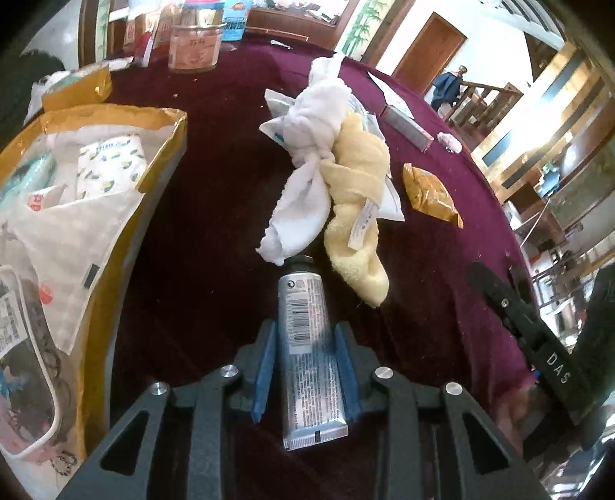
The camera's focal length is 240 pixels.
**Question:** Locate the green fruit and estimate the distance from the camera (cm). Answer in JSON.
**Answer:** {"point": null, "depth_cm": null}

**Question:** Compare the depth of the point at x=178, y=272 and the knotted white towel at x=304, y=154; which is closer to the camera? Answer in JSON.
**Answer:** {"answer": "point at x=178, y=272"}

**Question:** Which is farther away in this picture, the point at x=362, y=462 or the point at x=496, y=252? Answer in JSON.
**Answer:** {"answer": "point at x=496, y=252"}

**Question:** the depth at the point at x=312, y=116, in cm? Answer in JSON.
**Answer:** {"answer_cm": 14.7}

**Question:** Can you estimate how far the point at x=346, y=176 is from the silver tube at x=309, y=346, in cm? Answer in JSON.
**Answer:** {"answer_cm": 10.8}

